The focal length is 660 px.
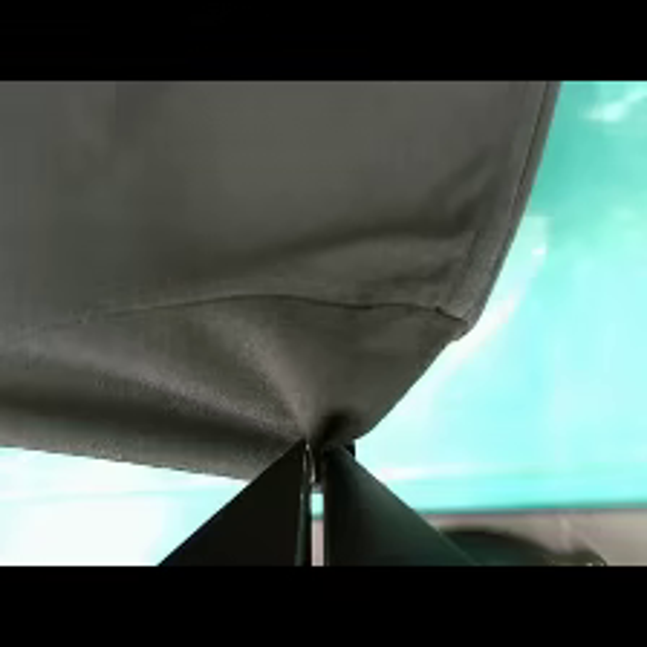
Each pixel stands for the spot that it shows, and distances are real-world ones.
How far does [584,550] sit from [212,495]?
0.20 m

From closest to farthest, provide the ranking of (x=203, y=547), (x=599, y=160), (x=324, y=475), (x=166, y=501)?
(x=203, y=547), (x=324, y=475), (x=599, y=160), (x=166, y=501)

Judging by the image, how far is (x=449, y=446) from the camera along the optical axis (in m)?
0.32

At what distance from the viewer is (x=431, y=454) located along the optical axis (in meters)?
0.33

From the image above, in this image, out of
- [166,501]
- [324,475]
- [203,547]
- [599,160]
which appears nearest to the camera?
[203,547]

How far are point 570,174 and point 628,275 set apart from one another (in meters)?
0.05

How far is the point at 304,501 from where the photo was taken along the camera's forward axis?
13.0 centimetres

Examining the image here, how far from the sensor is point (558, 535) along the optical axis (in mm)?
327

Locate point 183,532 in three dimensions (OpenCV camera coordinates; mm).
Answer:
(-61, 108, 411)

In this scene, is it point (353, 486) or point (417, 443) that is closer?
point (353, 486)

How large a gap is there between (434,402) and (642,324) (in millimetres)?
92

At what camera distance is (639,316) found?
0.26 m

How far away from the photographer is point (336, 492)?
0.457 feet

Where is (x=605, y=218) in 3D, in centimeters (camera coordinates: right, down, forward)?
(12.2, -5.3, 25.0)

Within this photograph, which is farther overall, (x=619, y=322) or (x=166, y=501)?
(x=166, y=501)

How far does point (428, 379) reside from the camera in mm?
308

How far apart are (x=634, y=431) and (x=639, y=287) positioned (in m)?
0.07

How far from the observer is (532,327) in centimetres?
28.0

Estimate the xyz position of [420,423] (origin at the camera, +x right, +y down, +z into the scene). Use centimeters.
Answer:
(6.7, 3.1, 32.1)

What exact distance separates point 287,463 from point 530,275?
0.17 metres

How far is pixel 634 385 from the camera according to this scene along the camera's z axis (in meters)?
0.28

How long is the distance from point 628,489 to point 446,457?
8.1cm

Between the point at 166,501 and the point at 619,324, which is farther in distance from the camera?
the point at 166,501
